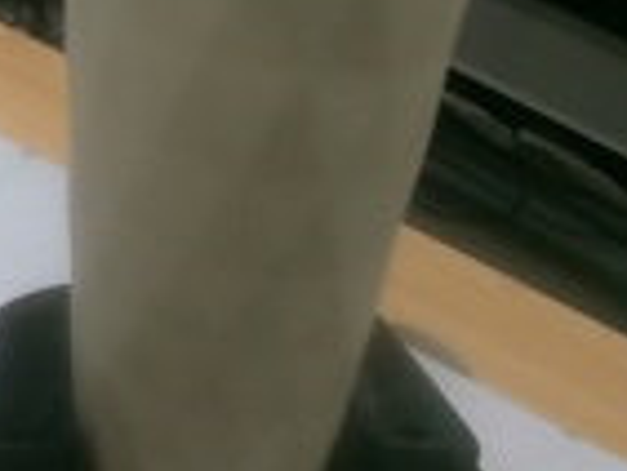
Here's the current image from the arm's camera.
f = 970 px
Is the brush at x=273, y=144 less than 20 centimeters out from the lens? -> Yes
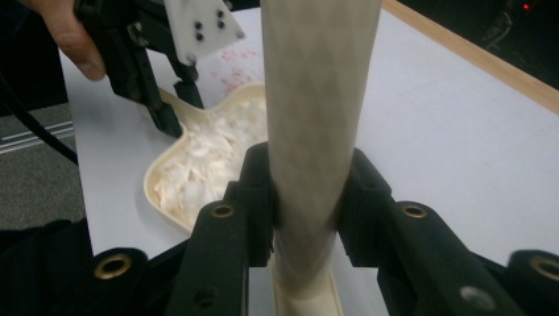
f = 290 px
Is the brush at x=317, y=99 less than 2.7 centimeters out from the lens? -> No
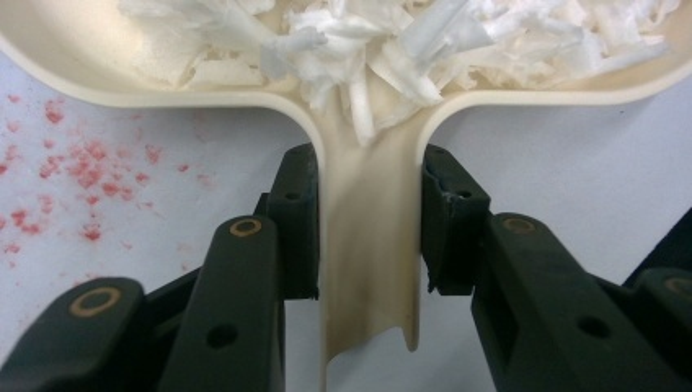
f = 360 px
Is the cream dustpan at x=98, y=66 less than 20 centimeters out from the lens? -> Yes
